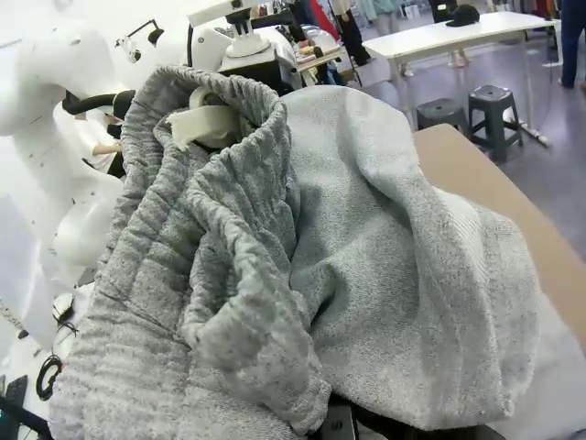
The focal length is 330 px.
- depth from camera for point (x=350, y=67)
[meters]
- Around 4.02 m.
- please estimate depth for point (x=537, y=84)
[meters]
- Depth: 2.34 m.
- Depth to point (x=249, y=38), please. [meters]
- Looks like 0.25 m.
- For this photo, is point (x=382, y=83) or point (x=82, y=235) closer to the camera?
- Point (x=82, y=235) is closest.
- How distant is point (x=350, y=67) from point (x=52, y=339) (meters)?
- Somewhere around 4.37 m.
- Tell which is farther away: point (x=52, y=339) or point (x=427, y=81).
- That would be point (x=427, y=81).
